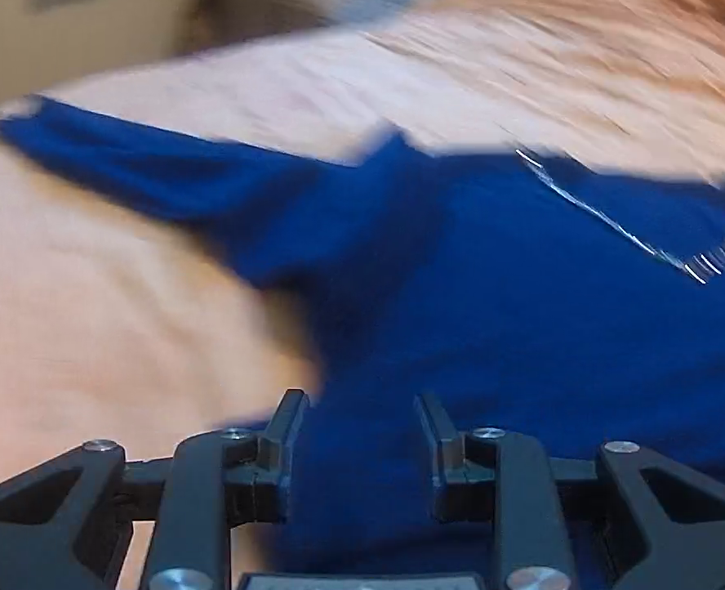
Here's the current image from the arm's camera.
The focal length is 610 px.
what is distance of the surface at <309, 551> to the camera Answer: Approx. 18.5 cm
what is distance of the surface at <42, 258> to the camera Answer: Approx. 30.3 cm
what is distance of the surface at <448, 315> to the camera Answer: Approx. 28.1 cm
